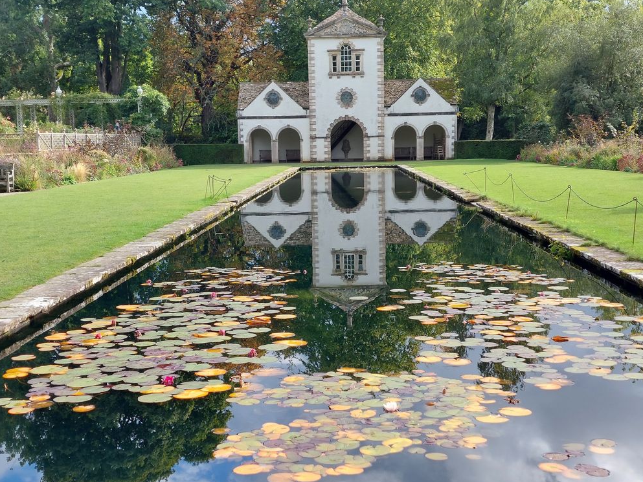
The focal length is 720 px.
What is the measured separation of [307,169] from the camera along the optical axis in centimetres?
3631

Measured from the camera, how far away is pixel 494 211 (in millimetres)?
13968

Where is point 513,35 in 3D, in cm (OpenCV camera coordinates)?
(1232, -1315, 4613)

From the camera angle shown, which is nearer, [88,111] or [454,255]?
[454,255]

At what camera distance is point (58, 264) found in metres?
8.79

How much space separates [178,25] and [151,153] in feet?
48.8

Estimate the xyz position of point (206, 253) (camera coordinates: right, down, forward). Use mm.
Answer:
(-1694, 192, 10618)

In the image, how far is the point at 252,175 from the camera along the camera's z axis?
2888 centimetres

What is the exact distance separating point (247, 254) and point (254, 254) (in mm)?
104

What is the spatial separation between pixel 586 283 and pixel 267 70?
138ft

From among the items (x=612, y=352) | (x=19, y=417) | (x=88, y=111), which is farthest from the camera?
(x=88, y=111)

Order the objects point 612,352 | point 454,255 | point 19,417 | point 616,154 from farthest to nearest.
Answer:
point 616,154 > point 454,255 > point 612,352 > point 19,417

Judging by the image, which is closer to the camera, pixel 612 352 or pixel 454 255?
pixel 612 352

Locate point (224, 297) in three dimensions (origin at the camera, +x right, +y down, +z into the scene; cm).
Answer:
(-103, 60, 758)

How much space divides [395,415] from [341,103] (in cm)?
3965

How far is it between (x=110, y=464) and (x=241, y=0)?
47070 mm

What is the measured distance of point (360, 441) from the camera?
3.87m

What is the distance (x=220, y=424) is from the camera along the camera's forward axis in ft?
13.9

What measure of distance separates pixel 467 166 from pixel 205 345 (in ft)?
95.2

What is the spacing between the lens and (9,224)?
13141 mm

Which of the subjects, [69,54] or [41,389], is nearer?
[41,389]

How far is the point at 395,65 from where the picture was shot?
47.4m

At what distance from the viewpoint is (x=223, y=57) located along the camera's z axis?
46.1 metres
